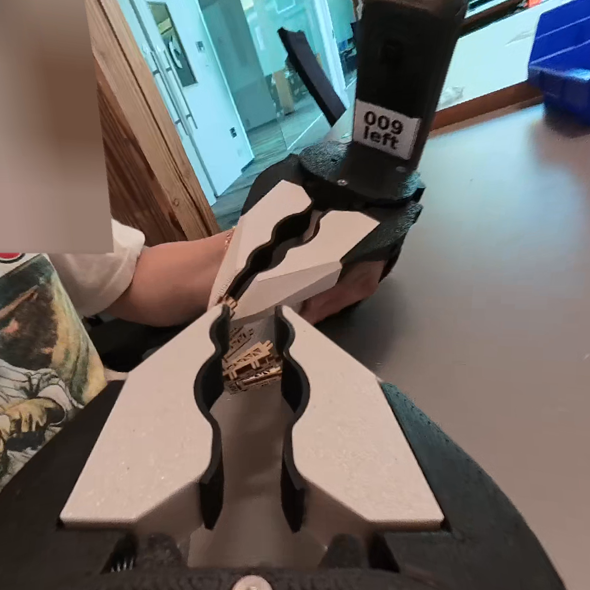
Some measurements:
Q1. is the spot at pixel <194, 127> nearer to camera compared to the spot at pixel <380, 519>
Answer yes or no.
A1. no

Q2. please estimate depth for the spot at pixel <23, 506>
A2. 0.055 meters

Q3. Tell me the distance between the camera and the spot at pixel <486, 459>.
A3. 0.169 meters

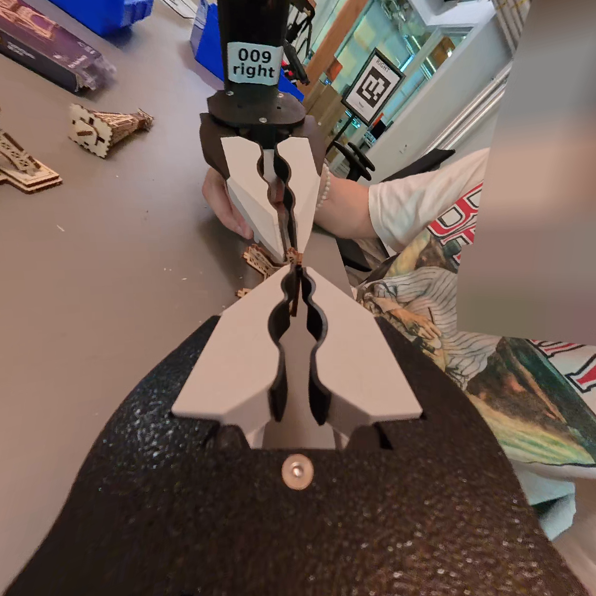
Q4. is the spot at pixel <257, 581> nearer to camera compared to the spot at pixel <412, 233>
Answer yes or no.
A4. yes

Q5. please estimate depth for the spot at pixel <302, 42>
A5. 2.862 meters

Q6. Tell me the distance between the camera and the spot at pixel <443, 201>.
A6. 0.382 meters

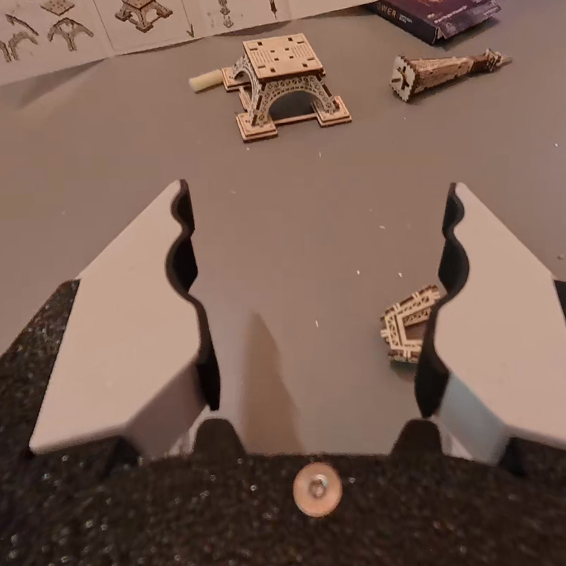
Q7. is the spot at pixel <129, 289> nearer to camera compared to the spot at pixel <520, 212>
Answer yes or no.
A7. yes

Q8. please estimate depth for the spot at pixel <349, 326>
A8. 0.211 meters

Q9. Tell me the distance between the camera and the spot at pixel <212, 85>.
A9. 0.295 meters

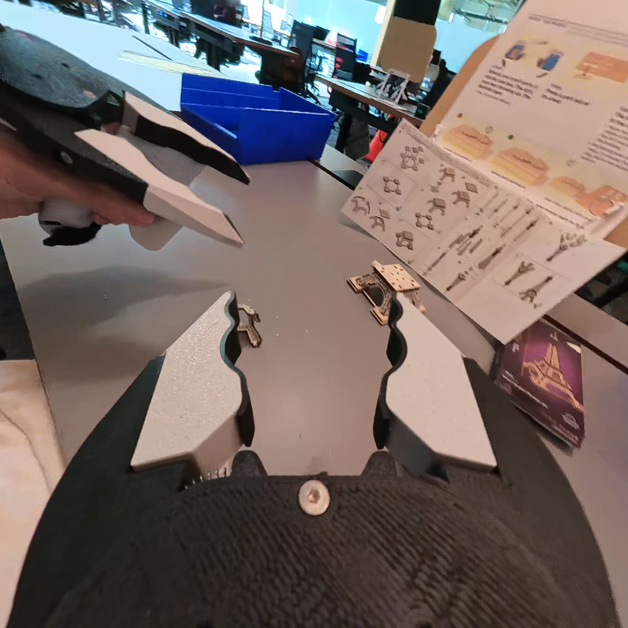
Q10. is the spot at pixel <168, 386> nearer to camera compared to the spot at pixel <553, 335>
Answer yes or no.
A10. yes

Q11. please estimate depth for the spot at pixel <224, 205>
A11. 0.425 meters

Q12. Tell me the distance between the camera and the spot at pixel <138, 394>.
A12. 0.074 meters

